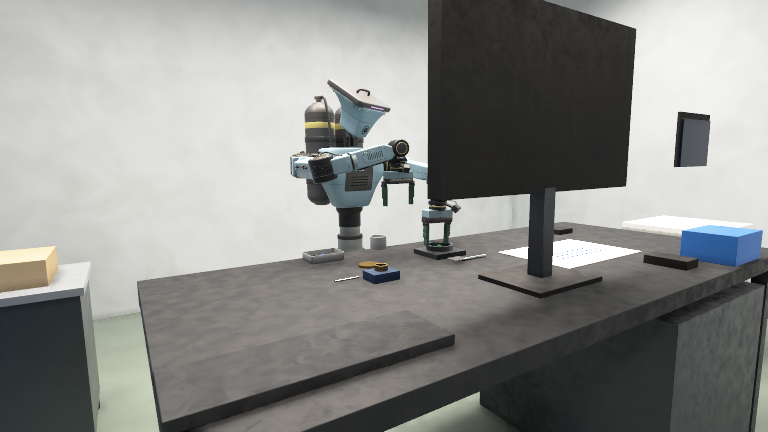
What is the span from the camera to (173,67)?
315.2 cm

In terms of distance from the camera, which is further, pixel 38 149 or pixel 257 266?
pixel 38 149

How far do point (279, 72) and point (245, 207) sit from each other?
3.925 ft

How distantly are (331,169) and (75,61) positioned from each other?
2495 millimetres

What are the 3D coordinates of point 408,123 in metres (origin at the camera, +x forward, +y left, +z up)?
(4.356, -0.256, 0.968)

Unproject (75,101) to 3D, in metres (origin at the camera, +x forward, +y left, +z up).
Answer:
(2.859, 2.118, 0.786)

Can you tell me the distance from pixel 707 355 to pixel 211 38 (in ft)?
11.78

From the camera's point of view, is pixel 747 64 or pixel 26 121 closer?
pixel 26 121

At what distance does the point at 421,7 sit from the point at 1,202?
3876 millimetres

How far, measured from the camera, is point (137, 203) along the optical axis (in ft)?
10.23

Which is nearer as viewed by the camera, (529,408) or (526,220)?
(529,408)

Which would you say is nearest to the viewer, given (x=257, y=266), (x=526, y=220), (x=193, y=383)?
(x=193, y=383)

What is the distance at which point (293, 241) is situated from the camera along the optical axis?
3.81 m

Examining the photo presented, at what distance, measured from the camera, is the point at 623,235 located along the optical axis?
1.93m

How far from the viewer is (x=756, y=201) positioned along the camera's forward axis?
329.2 centimetres

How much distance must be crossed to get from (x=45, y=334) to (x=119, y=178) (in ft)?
6.11

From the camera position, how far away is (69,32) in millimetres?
2803

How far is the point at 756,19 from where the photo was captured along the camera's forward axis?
3.21 meters

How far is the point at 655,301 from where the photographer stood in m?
1.04

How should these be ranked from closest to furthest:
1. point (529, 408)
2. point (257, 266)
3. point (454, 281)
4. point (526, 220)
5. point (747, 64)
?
point (454, 281) → point (257, 266) → point (529, 408) → point (747, 64) → point (526, 220)

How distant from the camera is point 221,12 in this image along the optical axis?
3.29m

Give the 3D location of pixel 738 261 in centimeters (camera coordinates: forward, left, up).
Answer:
(135.7, -115.6, -14.8)

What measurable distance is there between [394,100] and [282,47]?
1.21 m
